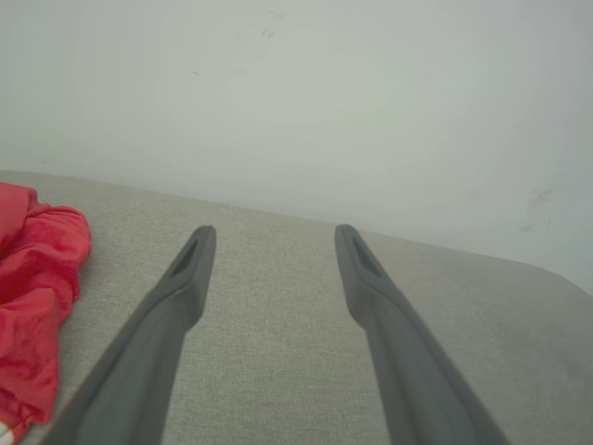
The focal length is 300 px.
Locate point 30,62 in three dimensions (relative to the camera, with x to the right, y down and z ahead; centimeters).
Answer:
(-44.9, -27.0, 47.1)

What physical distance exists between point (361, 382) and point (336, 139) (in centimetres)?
45.8

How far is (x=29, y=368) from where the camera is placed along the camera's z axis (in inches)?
6.75

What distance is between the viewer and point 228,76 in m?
0.52

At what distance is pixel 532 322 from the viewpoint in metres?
0.41

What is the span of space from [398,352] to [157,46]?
588 millimetres

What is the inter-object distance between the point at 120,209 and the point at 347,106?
1.406 feet

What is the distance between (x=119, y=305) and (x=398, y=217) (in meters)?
0.61

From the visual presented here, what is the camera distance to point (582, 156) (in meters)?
0.71

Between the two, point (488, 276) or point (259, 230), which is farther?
point (488, 276)

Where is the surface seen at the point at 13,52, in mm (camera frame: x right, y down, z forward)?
(-472, -283, 460)

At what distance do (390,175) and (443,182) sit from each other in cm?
12.9

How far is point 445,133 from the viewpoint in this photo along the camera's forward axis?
0.63 m

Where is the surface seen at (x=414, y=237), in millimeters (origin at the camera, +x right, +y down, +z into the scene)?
(288, 36, 755)

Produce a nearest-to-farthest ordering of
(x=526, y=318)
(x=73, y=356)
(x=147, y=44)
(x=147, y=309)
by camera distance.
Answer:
1. (x=147, y=309)
2. (x=73, y=356)
3. (x=526, y=318)
4. (x=147, y=44)

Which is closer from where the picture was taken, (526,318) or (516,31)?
(526,318)

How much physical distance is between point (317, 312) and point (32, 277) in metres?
0.24

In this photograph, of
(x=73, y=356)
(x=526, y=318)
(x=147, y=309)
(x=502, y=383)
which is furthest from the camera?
(x=526, y=318)

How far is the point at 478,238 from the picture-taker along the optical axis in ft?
2.57

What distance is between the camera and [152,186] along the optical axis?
60.5cm

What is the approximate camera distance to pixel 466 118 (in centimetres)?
62.0

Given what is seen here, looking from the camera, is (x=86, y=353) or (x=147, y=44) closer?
(x=86, y=353)

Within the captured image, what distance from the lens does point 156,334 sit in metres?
0.07
